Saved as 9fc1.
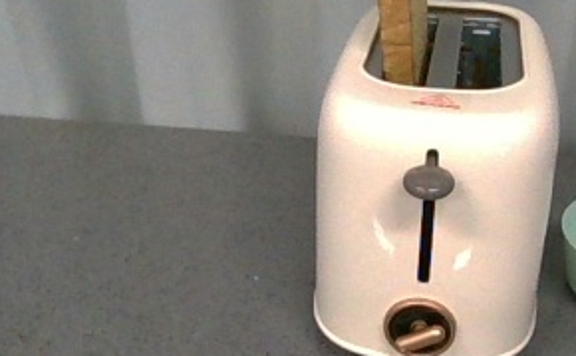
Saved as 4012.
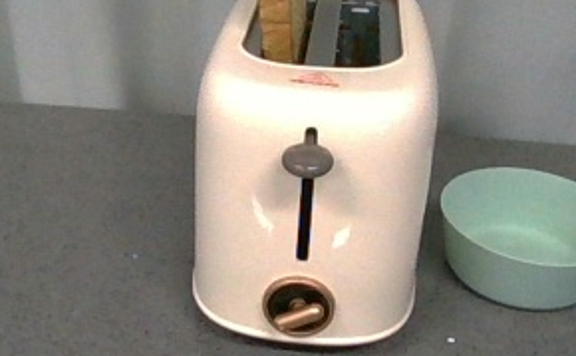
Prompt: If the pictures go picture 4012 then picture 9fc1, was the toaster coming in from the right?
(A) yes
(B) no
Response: (B) no

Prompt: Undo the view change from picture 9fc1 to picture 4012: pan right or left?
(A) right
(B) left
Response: (B) left

